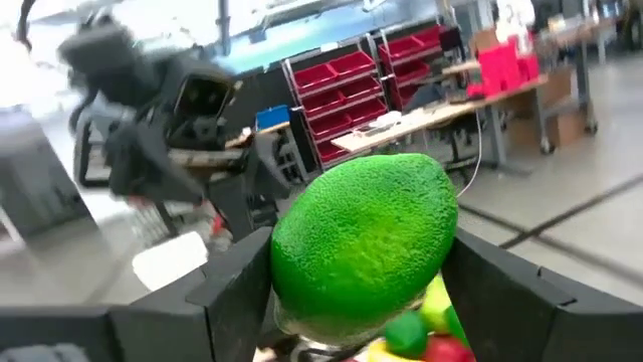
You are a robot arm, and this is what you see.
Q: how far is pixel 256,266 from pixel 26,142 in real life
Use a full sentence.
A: Pixel 26,142 and pixel 256,266 are 5.96 m apart.
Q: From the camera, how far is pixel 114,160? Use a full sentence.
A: Pixel 114,160 lies at roughly 0.24 m from the camera.
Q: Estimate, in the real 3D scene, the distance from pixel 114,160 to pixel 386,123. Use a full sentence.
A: The distance separating pixel 114,160 and pixel 386,123 is roughly 2.59 m.
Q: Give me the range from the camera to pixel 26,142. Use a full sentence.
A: The photo places pixel 26,142 at a depth of 4.42 m.
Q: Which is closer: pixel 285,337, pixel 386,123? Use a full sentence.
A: In this photo, of pixel 285,337 and pixel 386,123, the one closer to the camera is pixel 285,337.
